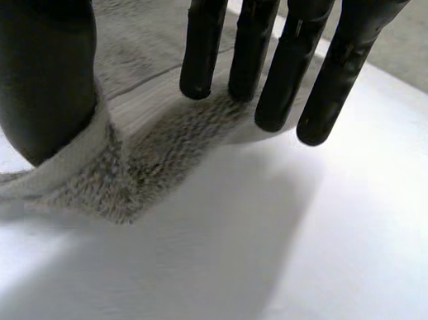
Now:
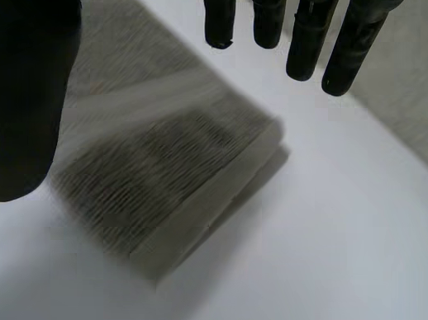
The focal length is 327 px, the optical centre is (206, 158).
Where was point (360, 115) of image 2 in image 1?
[414, 95]
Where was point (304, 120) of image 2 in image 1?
[367, 113]
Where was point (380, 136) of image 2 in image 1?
out of view
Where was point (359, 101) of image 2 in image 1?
[406, 81]
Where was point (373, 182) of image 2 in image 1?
out of view
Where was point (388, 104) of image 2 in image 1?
out of view
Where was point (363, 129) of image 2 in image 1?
[423, 108]
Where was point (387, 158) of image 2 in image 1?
out of view
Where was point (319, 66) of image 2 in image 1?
hidden
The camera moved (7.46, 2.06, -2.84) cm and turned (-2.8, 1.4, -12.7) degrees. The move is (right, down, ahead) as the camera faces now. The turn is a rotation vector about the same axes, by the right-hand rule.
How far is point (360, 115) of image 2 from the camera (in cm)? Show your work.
Match in image 1: (414, 95)
Lens distortion: small
Without the rotation = (414, 95) rotated by (2.8, -1.4, 12.7) degrees = (415, 126)
Shift in x = 415 − 360 = 55 px
Pixels from centre = 415 − 206 = 209 px
Depth = (focal length × move right − pixels from centre × move ahead) / shift = (327 × 7.46 − 209 × (-2.84)) / 55 = (2439.42 − (-593.56)) / 55 = 3032.98 / 55 = 55.1 cm
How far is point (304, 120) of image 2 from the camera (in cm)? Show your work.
Match in image 1: (367, 113)
Lens distortion: small
Without the rotation = (367, 113) rotated by (2.8, -1.4, 12.7) degrees = (366, 133)
Shift in x = 366 − 304 = 62 px
Pixels from centre = 366 − 206 = 160 px
Depth = (focal length × move right − pixels from centre × move ahead) / shift = (327 × 7.46 − 160 × (-2.84)) / 62 = (2439.42 − (-454.4)) / 62 = 2893.82 / 62 = 46.7 cm
